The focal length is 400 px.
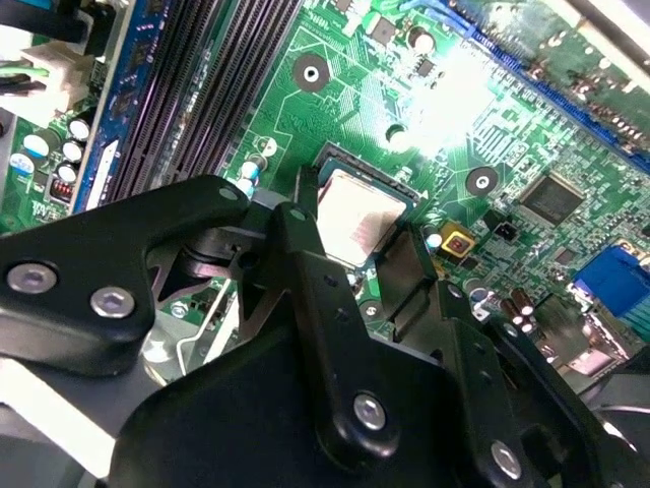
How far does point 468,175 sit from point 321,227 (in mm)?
59

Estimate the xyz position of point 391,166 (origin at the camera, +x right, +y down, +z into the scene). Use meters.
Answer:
(0.025, -0.028, 0.149)

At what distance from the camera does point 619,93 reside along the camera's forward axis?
0.078 m

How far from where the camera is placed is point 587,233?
0.165 m

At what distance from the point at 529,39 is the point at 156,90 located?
0.106 meters

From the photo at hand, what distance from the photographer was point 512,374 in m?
0.110

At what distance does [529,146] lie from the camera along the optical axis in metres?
0.145

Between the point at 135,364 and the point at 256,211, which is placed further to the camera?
the point at 256,211

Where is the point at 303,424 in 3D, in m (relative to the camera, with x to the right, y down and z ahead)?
(-0.003, 0.029, 0.063)

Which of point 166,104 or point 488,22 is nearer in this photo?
point 488,22

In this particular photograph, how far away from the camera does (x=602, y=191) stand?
155 mm

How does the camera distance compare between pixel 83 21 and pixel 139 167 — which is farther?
pixel 139 167

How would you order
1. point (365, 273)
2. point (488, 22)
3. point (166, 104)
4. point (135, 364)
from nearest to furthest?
point (135, 364) → point (488, 22) → point (166, 104) → point (365, 273)

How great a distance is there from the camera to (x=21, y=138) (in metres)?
0.140

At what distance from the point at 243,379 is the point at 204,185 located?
0.188 feet

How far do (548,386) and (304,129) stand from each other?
0.107 meters

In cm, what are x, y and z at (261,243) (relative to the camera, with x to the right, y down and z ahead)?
(-1.7, 0.0, 11.0)

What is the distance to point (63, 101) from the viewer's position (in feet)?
0.375

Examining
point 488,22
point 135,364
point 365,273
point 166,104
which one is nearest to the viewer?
point 135,364

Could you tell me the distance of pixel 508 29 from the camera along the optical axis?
0.298 ft

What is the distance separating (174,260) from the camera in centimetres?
10.3

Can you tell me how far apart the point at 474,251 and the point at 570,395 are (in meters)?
0.077

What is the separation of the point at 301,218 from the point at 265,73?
5.1 cm
